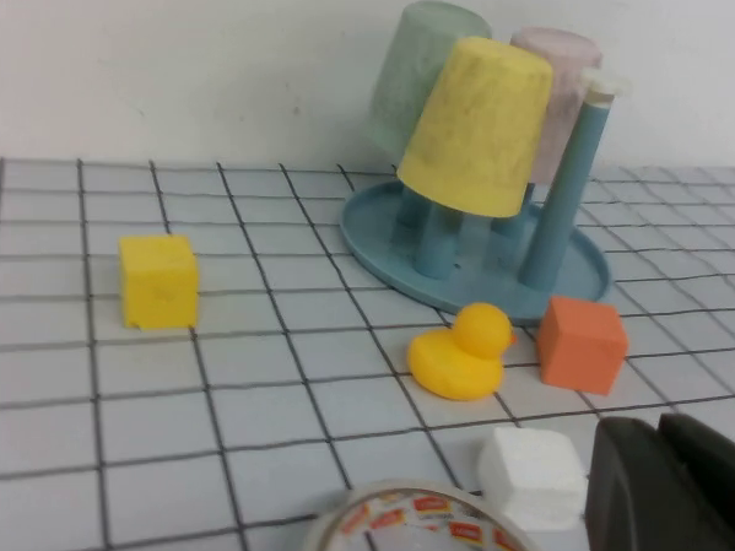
- depth of the point at x=126, y=428: 0.31 metres
- real distance the point at x=231, y=383 to the point at x=122, y=396: 0.05 metres
- more remote of the point at x=231, y=383 and the point at x=614, y=529: the point at x=231, y=383
- the point at x=649, y=60 ↔ the point at x=9, y=417 distance: 0.58 metres
- farthest of the point at x=649, y=60 and the point at x=88, y=366: the point at x=649, y=60
